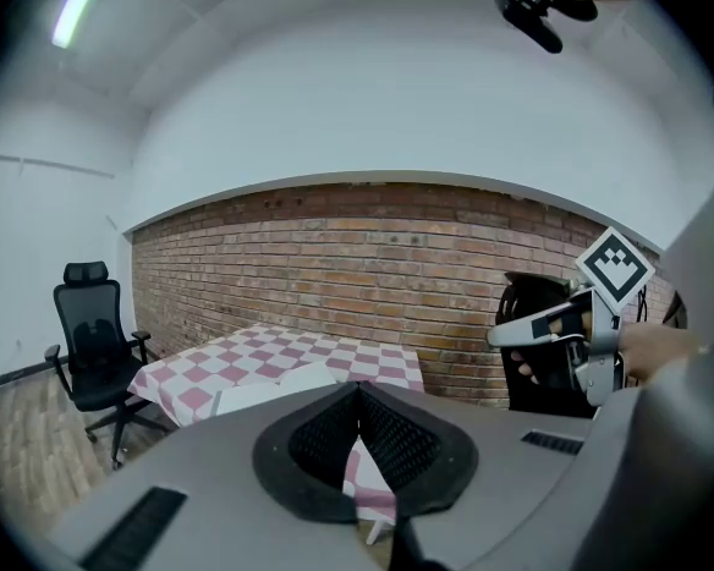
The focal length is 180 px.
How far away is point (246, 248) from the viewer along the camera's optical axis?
3.014ft

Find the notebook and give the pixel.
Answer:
(272, 388)

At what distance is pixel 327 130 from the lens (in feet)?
2.068

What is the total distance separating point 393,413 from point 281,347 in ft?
2.260

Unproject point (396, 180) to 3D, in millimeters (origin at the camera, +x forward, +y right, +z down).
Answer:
(663, 155, -413)

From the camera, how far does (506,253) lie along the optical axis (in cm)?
64.9

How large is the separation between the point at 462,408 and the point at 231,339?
849mm

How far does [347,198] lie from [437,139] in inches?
16.92

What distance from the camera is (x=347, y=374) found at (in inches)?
20.62

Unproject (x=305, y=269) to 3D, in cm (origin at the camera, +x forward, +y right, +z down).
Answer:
(84.4, -24.2, -7.5)

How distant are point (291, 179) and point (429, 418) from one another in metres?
0.866

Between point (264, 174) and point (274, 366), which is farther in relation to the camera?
point (264, 174)

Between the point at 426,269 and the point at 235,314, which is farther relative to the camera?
the point at 235,314

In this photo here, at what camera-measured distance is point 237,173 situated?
2.429 feet

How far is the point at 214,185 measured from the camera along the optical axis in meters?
0.781

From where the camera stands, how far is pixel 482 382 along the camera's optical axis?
2.283 ft

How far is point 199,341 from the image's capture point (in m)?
1.081

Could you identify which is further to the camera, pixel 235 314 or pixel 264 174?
pixel 235 314
